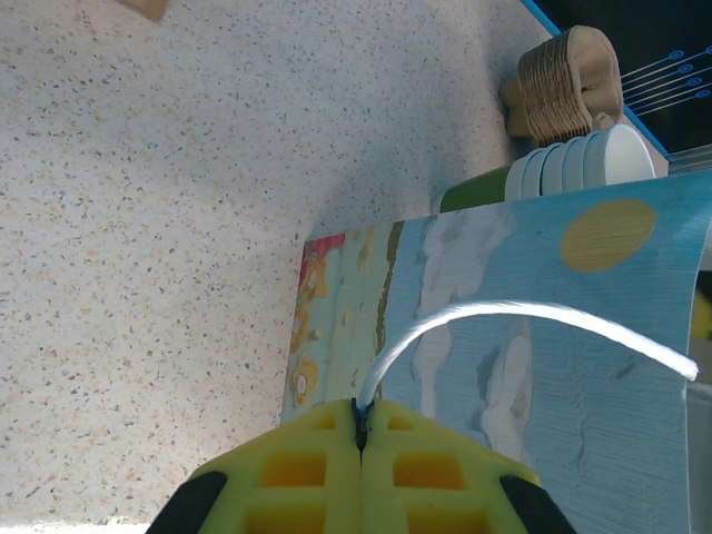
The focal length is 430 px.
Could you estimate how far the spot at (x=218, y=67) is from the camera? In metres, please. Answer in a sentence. The spot at (x=218, y=67) sits about 0.315m away.
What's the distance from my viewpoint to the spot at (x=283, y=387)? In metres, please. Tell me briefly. 0.329m or so.
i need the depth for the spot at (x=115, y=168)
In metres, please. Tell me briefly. About 0.271m.
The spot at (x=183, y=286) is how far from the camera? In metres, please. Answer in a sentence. The spot at (x=183, y=286) sits about 0.291m away.
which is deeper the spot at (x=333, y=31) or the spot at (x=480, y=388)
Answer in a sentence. The spot at (x=333, y=31) is further.
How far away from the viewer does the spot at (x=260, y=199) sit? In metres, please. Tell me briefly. Depth: 0.328m.
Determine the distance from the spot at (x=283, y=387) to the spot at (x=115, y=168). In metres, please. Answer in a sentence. I get 0.191m.
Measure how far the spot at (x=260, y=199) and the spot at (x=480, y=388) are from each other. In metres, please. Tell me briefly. ~0.220m
